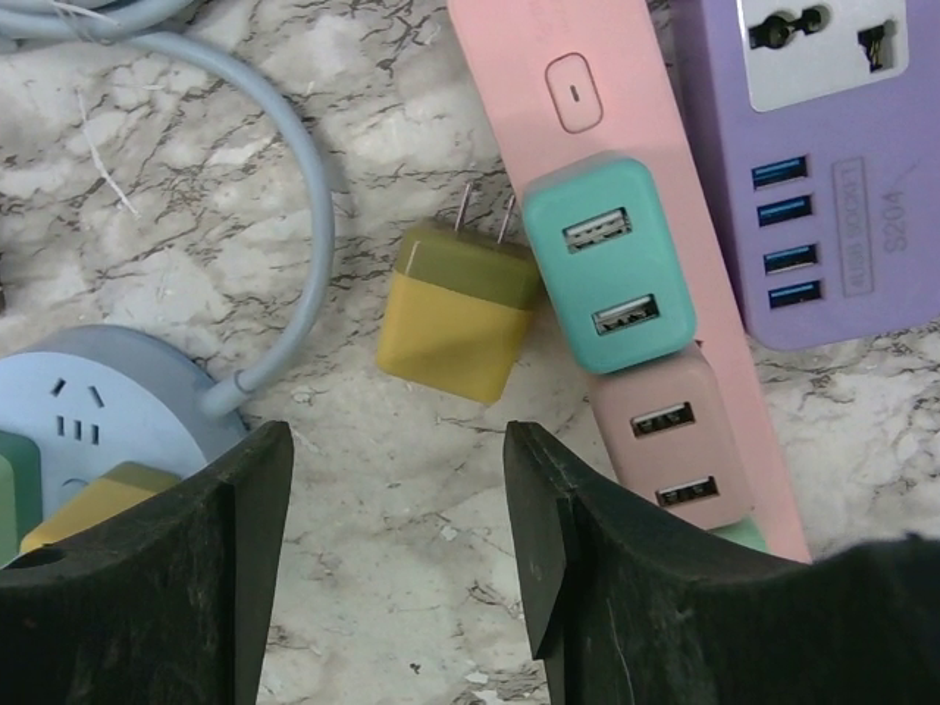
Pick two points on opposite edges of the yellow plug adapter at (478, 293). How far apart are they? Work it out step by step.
Physical size: about 4.1 cm
Endpoints: (394, 268), (534, 311)
Apparent size = sqrt((534 - 394)^2 + (311 - 268)^2) = 146 px
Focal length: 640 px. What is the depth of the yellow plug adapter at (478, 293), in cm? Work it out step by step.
Depth = focal length * physical size / apparent size = 640 * 4.1 / 146 = 18.0 cm
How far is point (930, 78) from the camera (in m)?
0.14
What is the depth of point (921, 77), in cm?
14.2
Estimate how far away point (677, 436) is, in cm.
13.2
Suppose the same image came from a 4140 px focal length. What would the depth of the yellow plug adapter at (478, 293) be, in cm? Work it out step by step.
Depth = focal length * physical size / apparent size = 4140 * 4.1 / 146 = 116.3 cm
